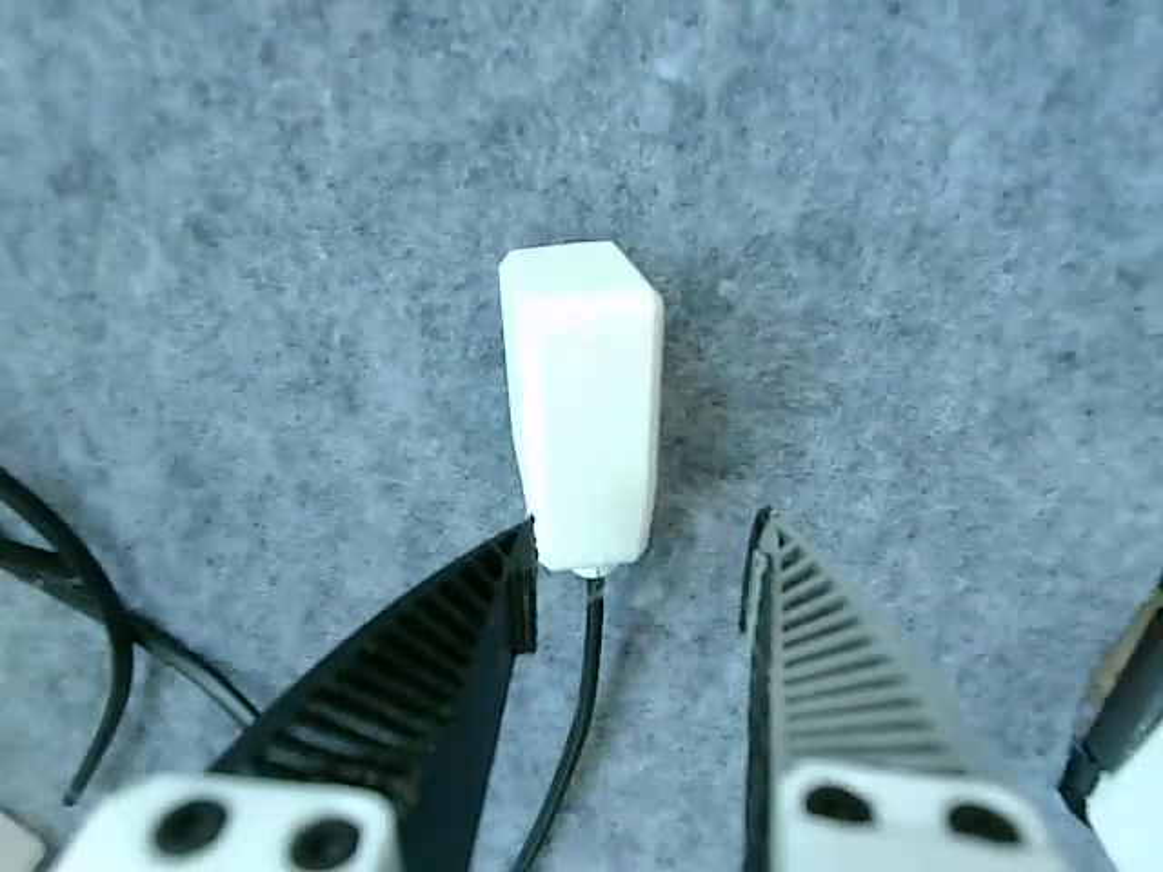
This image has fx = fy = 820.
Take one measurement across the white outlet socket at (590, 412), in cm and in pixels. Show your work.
Actual span ≈ 5.5 cm
Edge pixels: (577, 242), (604, 573)
Apparent span = √((604 - 577)² + (573 - 242)²) = 332 px
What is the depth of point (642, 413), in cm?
11.9
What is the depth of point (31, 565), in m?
0.176
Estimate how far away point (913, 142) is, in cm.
13.0
